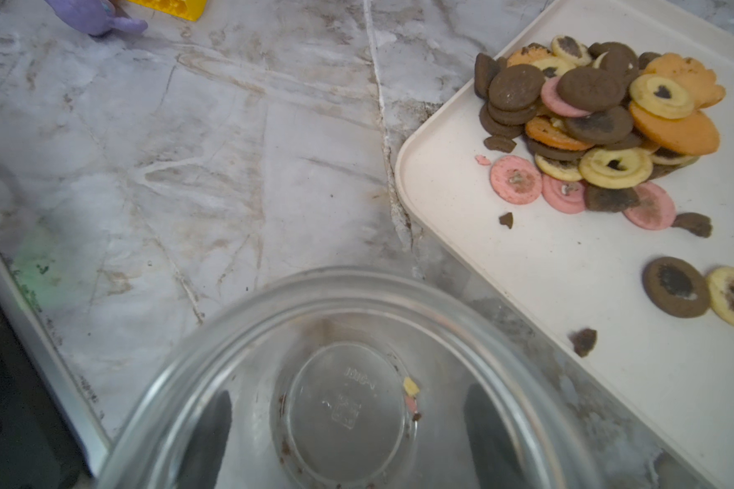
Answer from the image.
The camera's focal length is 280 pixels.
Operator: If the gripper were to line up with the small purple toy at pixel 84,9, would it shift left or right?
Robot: I'd say left.
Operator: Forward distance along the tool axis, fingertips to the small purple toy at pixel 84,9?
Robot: Looks like 0.181 m.
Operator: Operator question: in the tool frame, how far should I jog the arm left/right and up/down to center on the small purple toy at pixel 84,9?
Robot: It's 0.190 m to the left and 0.136 m up in the gripper's frame.
